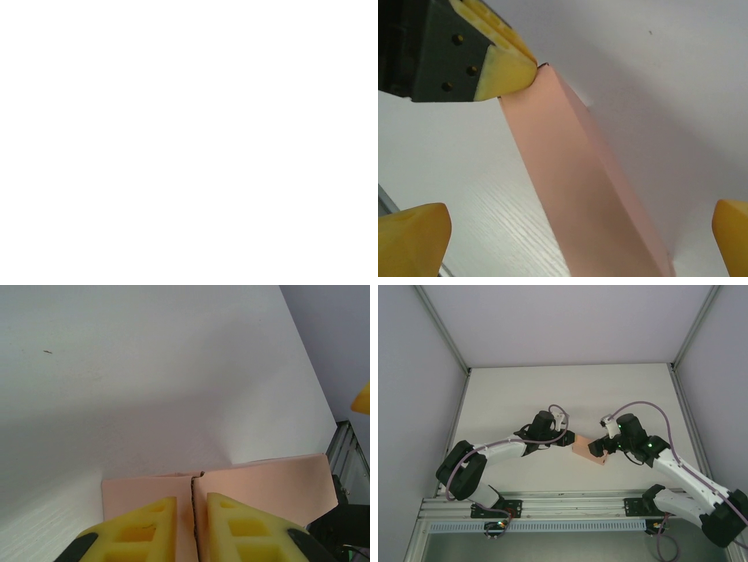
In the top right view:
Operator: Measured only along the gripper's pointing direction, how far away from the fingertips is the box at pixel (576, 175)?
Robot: That'd be 47 mm.
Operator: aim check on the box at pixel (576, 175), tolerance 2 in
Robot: yes
